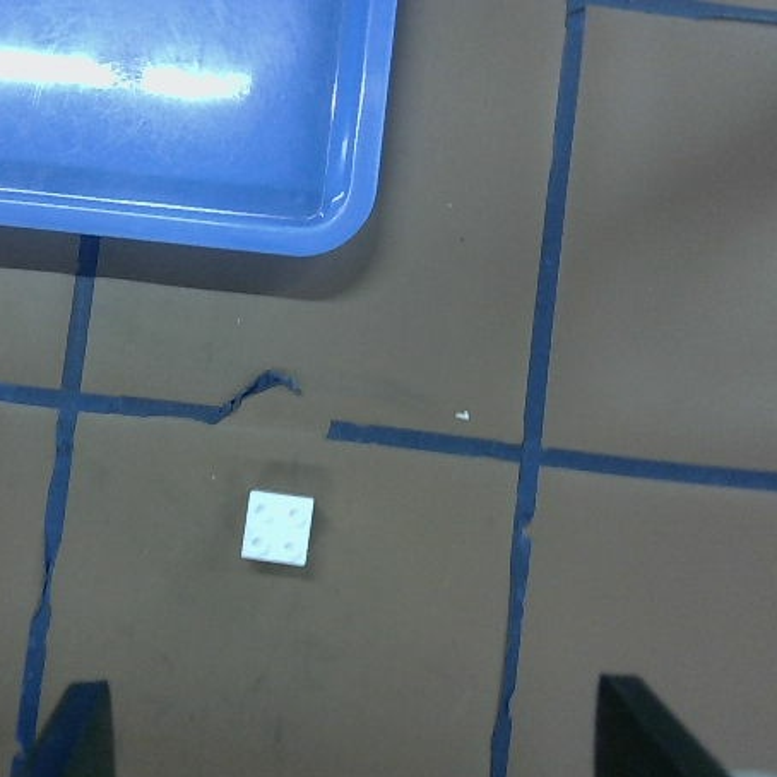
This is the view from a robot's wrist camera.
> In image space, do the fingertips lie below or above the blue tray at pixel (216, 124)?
below
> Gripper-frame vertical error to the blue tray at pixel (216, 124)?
up 179 mm
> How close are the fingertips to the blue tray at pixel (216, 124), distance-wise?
~335 mm
